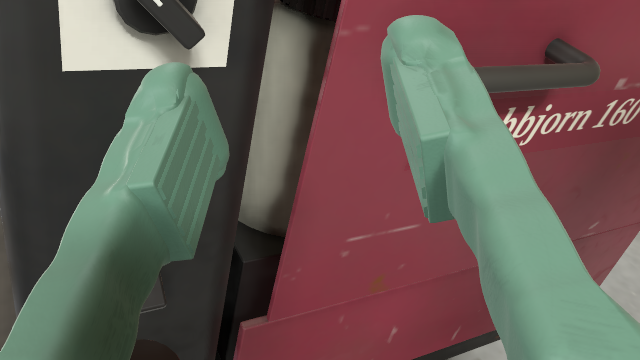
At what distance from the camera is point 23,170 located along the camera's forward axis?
27.3 centimetres

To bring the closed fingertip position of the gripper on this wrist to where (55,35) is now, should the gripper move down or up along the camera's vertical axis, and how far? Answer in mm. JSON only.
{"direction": "up", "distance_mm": 41}

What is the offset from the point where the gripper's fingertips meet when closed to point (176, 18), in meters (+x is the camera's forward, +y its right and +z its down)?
(0.093, -0.053, -0.046)

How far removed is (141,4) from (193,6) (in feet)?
0.107

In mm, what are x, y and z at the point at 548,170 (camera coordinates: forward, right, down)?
(456, 185, -8)

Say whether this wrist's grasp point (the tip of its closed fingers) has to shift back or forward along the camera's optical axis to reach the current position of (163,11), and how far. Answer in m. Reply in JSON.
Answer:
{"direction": "forward", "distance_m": 0.089}

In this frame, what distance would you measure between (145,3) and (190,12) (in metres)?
0.033

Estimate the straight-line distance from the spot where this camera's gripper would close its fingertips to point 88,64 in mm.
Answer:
155

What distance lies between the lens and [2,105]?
0.251m

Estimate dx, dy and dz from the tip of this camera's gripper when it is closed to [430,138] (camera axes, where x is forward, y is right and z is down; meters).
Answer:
(-0.038, 0.024, 0.012)

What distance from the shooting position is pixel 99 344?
0.287ft

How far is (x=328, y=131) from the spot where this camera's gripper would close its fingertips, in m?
0.180

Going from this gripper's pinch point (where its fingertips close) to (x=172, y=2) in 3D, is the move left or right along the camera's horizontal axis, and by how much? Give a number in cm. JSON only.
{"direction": "left", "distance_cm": 5.4}

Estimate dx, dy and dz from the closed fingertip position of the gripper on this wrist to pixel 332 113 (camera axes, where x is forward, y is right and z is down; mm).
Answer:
(173, 11, -17)

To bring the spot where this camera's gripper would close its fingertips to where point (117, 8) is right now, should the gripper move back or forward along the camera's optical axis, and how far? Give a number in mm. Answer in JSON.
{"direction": "forward", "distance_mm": 99}

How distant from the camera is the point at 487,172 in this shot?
0.088 meters

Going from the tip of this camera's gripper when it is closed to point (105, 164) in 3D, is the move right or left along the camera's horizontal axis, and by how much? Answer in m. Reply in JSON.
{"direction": "left", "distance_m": 0.038}

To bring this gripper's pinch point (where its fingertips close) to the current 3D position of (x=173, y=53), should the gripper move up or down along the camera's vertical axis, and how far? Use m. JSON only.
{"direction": "up", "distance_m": 0.040}

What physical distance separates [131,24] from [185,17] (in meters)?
0.028

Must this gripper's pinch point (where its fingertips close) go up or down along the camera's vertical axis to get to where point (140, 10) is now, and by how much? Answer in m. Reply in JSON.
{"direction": "up", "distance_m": 0.052}
